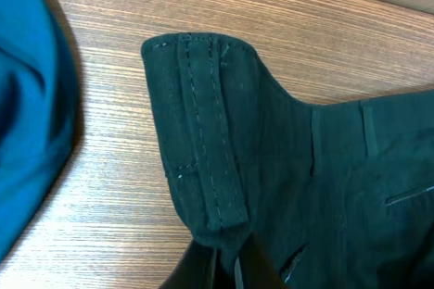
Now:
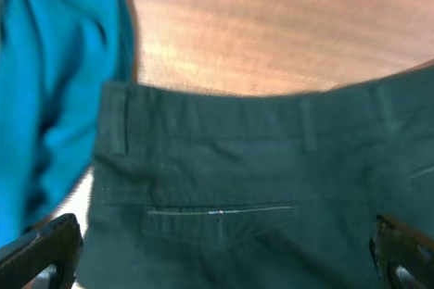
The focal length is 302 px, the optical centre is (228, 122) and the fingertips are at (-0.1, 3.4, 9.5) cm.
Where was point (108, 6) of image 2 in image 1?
[46, 51]
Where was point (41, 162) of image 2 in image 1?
out of view
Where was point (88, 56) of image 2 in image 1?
[25, 106]
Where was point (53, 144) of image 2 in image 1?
out of view
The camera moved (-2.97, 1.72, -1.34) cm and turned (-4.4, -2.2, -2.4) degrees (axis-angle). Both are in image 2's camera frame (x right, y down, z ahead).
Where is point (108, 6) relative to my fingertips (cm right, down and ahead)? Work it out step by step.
In image 1: (46, 51)
Lens distortion: small
With the camera's turn undone = (46, 51) rotated by (4.4, 2.2, 2.4) degrees = (61, 21)
Parallax in x = 61 − 108 = -47 px
Pixels from centre = 61 − 228 = -167 px
Depth = (focal length × move right − pixels from centre × move ahead) / parallax = (302 × (-2.97) − (-167) × (-1.34)) / (-47) = (-896.94 − 223.78) / (-47) = -1120.72 / (-47) = 23.8 cm
Right of the camera ≈ -9.5 cm
Down from the camera ≈ -9.3 cm
From the fingertips = (right, down, depth) − fingertips = (-9.5, -9.3, 23.8) − (-0.1, 3.4, 9.5) = (-9.4, -12.7, 14.3) cm
Would the fingertips close on that exact spot? no
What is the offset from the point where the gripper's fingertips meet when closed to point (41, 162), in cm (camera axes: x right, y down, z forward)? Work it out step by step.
In image 1: out of view, so can't triangulate
Estimated depth ≈ 22.6 cm
Right of the camera ≈ -14.2 cm
Down from the camera ≈ 3.0 cm
From the fingertips = (right, down, depth) − fingertips = (-14.2, 3.0, 22.6) − (-0.1, 3.4, 9.5) = (-14.1, -0.4, 13.1) cm
Would the fingertips close on that exact spot? no
